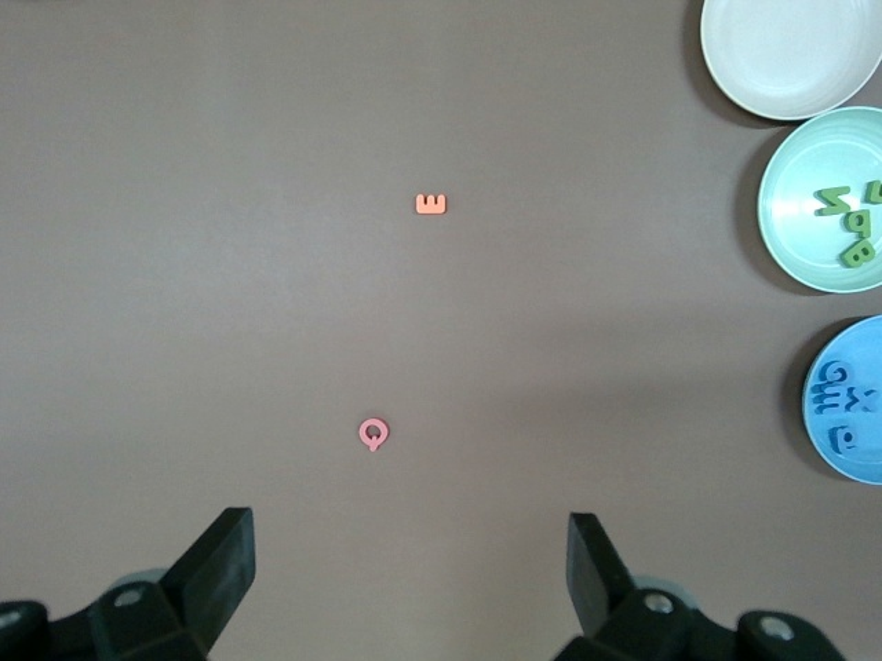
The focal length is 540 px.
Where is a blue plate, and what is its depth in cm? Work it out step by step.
Position in the image: (844, 384)
Opposite edges: (842, 332), (842, 473)
Apparent size = 473 - 332 = 141 px
Real size ≈ 16.1 cm
Depth = focal length * real size / apparent size = 540 * 16.1 / 141 = 61.7 cm
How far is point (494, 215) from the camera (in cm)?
60.5
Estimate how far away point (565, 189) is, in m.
0.601
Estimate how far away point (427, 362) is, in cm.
62.2
